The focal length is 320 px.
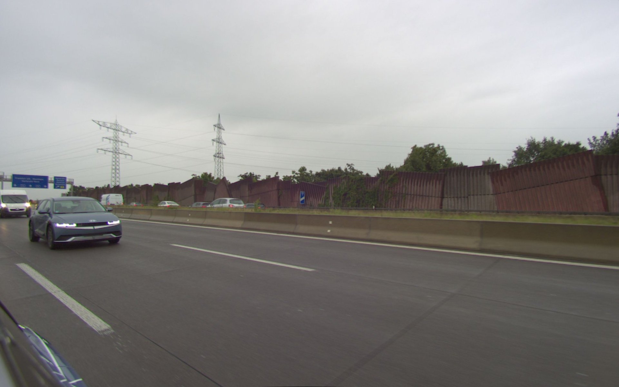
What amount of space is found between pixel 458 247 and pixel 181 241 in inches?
348

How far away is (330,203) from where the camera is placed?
3847cm

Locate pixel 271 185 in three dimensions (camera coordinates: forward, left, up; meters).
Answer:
(45.44, 4.64, 0.93)

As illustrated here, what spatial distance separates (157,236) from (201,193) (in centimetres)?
4684

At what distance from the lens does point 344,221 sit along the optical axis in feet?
39.1

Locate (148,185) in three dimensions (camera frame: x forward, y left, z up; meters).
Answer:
(73.78, 35.87, 1.58)

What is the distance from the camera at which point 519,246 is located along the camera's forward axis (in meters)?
8.24

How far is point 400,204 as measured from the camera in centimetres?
3267

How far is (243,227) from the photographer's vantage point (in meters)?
15.5

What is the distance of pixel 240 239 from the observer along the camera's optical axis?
11.5m

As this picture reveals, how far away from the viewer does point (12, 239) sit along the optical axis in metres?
12.6

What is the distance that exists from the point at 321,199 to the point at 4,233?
2923cm

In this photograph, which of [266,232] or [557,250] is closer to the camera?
[557,250]

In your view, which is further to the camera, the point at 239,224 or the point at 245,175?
the point at 245,175

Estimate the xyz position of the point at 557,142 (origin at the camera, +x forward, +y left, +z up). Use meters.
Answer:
(64.43, -50.69, 9.75)

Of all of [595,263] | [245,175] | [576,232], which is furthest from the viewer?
[245,175]

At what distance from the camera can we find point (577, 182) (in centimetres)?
2384

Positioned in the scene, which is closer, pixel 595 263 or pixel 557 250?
pixel 595 263

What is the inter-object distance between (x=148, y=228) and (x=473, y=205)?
2589 cm

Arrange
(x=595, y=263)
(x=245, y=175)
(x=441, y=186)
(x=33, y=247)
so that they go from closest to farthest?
(x=595, y=263)
(x=33, y=247)
(x=441, y=186)
(x=245, y=175)

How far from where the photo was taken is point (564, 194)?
2434 cm

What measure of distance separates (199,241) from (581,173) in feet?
89.6

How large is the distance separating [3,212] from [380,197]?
117 feet
